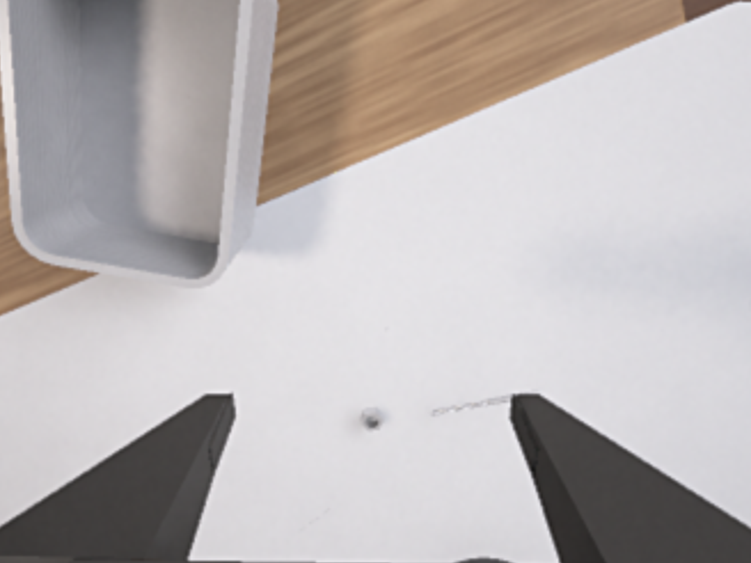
Tell me whether the bin at (131,88) is left or right of the end effector.
Left.
Is the nut at (372,424) less than 8cm from where the fingers end?
No.
How much more forward travel do the fingers need to be level with the drill bit at (488,401)? Report lengths in centimetres. A rough figure will do.
Approximately 16cm.
